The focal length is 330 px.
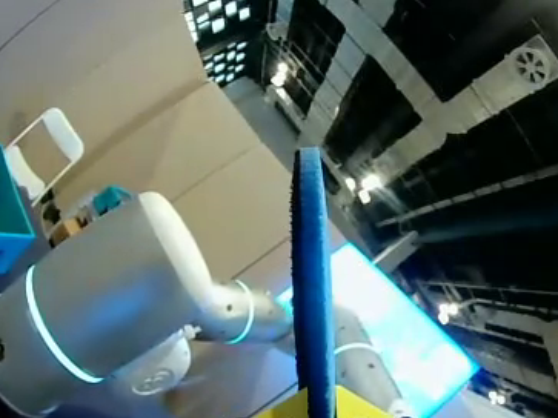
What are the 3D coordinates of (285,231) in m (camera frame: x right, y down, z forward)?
(0.042, 0.152, 2.230)

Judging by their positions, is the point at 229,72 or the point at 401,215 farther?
the point at 229,72

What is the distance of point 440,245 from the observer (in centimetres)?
664.9

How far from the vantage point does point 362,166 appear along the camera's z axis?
8021 millimetres

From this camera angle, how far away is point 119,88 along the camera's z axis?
7.411 feet

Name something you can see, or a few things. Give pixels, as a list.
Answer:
- insole (312, 286)

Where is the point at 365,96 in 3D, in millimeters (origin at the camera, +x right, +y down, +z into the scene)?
(1749, -2479, 6549)

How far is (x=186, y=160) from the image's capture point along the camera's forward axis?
2470 mm

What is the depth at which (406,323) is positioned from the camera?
143.4cm

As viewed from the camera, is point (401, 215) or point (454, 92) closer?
point (454, 92)

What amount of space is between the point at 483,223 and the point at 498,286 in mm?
1467

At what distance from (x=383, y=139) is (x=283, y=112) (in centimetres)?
379.0

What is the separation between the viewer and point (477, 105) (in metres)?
4.103

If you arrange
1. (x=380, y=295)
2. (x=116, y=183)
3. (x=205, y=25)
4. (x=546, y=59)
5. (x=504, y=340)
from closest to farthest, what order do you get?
(x=380, y=295), (x=116, y=183), (x=546, y=59), (x=504, y=340), (x=205, y=25)

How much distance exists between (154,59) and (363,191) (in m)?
7.010

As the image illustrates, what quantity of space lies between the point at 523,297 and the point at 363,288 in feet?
17.510

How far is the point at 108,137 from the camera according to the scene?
2.487 m

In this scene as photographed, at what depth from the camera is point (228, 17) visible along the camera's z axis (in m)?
7.319
